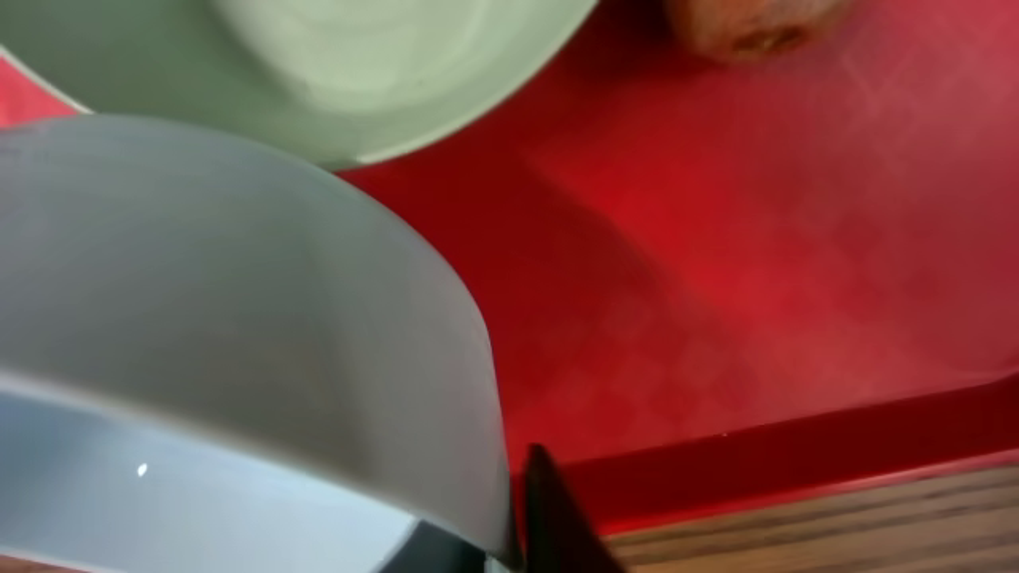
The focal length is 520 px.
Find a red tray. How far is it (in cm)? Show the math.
Location: (723, 233)
Edges: (681, 56), (681, 518)
Span in the image = 518 − 56 = 462 px
True span ≈ 12.0 cm
Distance from the camera = focal length × true span / span in the image = 520 × 12.0 / 462 = 13.5 cm
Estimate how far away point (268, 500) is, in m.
0.143
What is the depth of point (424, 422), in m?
0.071
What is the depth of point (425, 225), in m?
0.134
